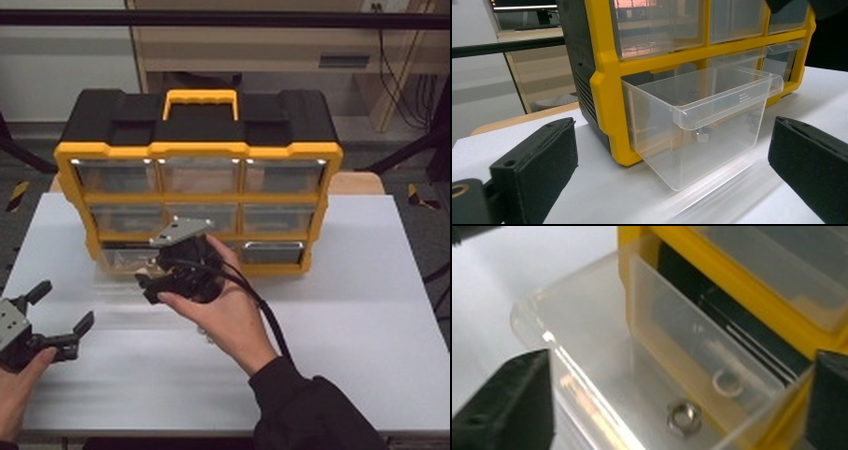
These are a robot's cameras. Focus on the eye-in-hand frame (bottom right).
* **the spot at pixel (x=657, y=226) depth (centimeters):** 21.8
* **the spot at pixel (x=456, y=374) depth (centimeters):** 28.4
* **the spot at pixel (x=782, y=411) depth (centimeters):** 20.9
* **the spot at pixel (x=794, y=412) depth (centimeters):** 20.4
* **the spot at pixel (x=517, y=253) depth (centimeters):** 37.0
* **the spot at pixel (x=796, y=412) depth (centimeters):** 20.5
